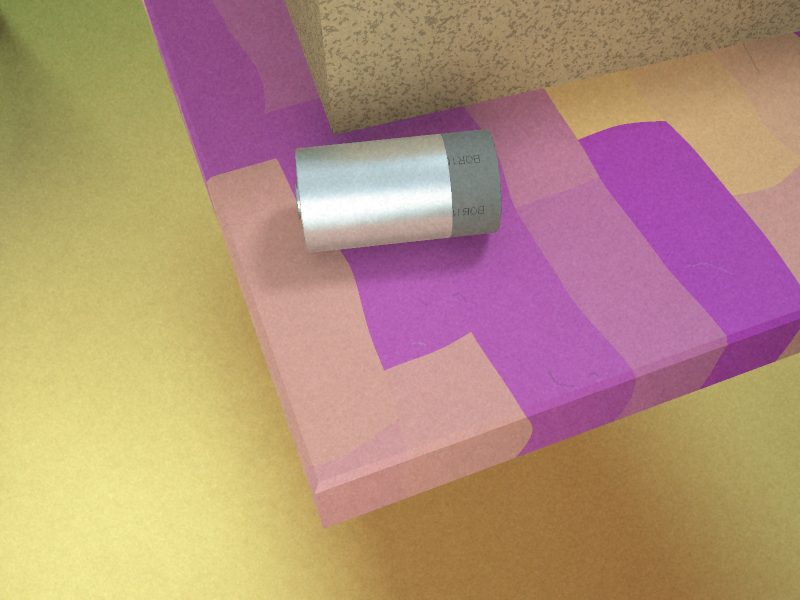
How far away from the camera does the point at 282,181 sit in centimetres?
30.4

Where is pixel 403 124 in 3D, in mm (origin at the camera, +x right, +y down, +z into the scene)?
(1, -64, 320)

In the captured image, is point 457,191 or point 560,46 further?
point 560,46

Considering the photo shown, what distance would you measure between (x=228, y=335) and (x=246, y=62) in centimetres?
87.4

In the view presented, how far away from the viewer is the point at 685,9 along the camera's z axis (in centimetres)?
31.9

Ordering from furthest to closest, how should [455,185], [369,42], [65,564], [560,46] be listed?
1. [65,564]
2. [560,46]
3. [369,42]
4. [455,185]

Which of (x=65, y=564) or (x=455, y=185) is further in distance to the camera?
(x=65, y=564)

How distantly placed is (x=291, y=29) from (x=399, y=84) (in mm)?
71

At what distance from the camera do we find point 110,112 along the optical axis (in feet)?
4.747

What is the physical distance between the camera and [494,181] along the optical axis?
26.4 cm

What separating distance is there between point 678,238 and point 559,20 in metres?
0.087

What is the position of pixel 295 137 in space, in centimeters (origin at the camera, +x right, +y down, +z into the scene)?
(-3.8, -5.9, 31.7)

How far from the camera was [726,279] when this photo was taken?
0.276 meters

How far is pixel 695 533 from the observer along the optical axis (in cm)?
101.4

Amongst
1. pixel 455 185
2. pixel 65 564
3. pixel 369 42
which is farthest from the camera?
pixel 65 564

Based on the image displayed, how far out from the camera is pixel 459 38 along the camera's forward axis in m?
0.299

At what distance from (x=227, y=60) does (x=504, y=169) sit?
0.120 m

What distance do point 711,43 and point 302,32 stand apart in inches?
6.18

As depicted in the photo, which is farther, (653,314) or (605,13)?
(605,13)

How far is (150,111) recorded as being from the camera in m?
1.446

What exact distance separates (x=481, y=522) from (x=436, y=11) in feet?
2.707

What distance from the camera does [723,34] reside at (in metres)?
0.335

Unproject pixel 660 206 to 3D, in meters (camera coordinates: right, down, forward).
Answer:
(0.088, -0.031, 0.294)
